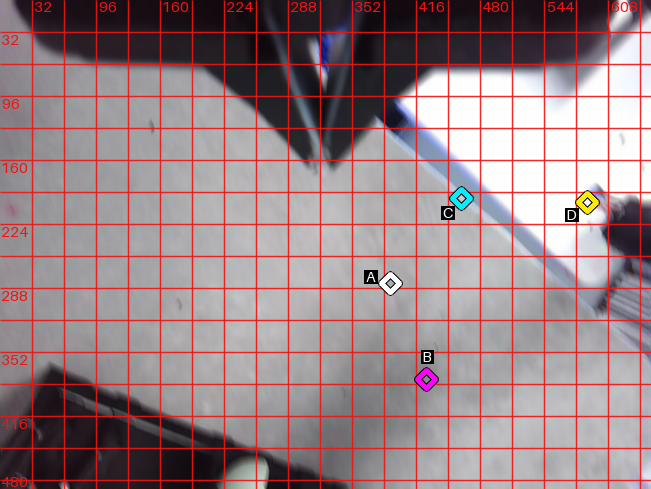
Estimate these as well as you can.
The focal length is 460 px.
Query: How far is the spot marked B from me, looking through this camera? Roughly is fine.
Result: 56 centimetres
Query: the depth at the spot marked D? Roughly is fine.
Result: 54 centimetres
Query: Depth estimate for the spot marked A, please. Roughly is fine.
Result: 50 centimetres
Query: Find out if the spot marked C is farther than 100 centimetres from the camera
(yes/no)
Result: No
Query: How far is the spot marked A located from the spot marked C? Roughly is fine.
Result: 12 centimetres
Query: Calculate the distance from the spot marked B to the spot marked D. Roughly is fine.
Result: 28 centimetres
